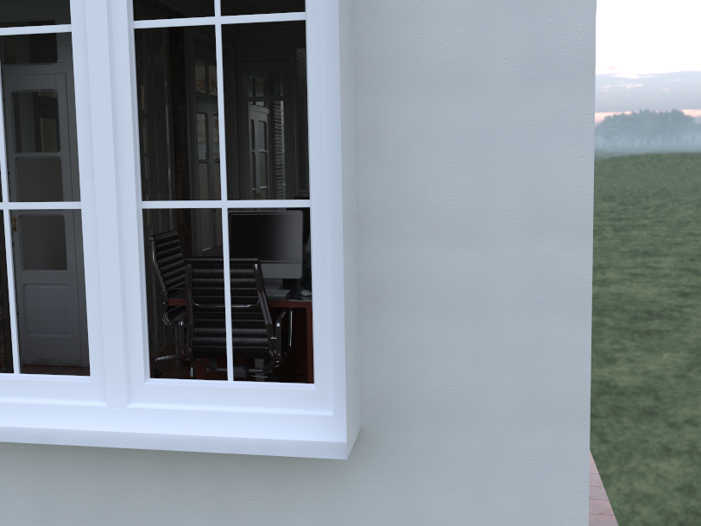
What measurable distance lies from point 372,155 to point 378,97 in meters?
0.17

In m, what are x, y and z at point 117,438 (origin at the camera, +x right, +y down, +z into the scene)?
(-0.72, 0.54, 2.39)

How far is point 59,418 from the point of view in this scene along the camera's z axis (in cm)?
247

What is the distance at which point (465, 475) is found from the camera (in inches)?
95.2

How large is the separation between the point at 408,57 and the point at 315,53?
286 millimetres

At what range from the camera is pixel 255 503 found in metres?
2.55

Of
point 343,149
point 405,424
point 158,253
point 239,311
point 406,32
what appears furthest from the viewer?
point 158,253

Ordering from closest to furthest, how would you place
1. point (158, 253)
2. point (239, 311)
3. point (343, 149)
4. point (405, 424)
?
point (343, 149)
point (405, 424)
point (239, 311)
point (158, 253)

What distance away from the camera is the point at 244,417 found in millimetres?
2369

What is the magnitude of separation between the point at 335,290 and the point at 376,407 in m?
0.43

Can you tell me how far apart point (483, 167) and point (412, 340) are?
22.7 inches

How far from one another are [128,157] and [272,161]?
23.7ft

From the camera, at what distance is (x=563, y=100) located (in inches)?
87.1

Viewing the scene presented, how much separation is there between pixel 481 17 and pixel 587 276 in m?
0.82

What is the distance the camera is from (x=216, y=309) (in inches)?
166

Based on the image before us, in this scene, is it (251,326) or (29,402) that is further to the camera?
(251,326)

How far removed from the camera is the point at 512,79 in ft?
7.31

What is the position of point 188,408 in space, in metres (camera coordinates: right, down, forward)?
(-0.51, 0.45, 2.40)

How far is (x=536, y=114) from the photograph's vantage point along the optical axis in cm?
223

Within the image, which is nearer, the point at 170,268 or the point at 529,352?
the point at 529,352

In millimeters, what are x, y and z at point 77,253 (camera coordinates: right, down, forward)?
(-2026, -71, 5651)

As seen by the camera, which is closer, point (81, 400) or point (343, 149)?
point (343, 149)

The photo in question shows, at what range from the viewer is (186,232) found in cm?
661
